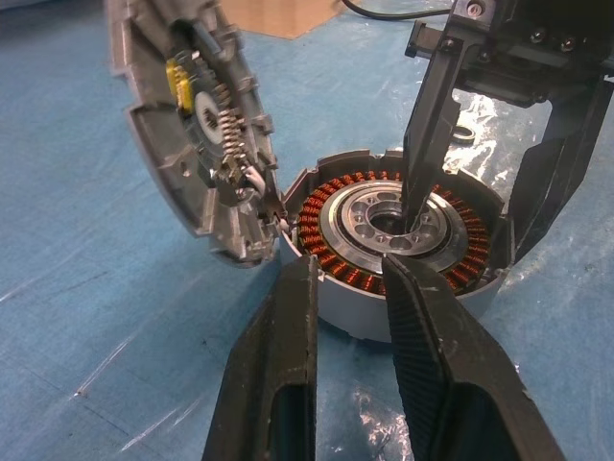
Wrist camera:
How far is the lid located at <197, 134> from me, looking through this camera? Answer: 10.7cm
The surface at <446, 277> closer than the surface at <426, 266>? Answer: No
What's the camera depth reading for the surface at <451, 252>? Answer: 14.5cm
What depth would a depth sensor at the camera report for the surface at <367, 257>? Answer: 14.1cm
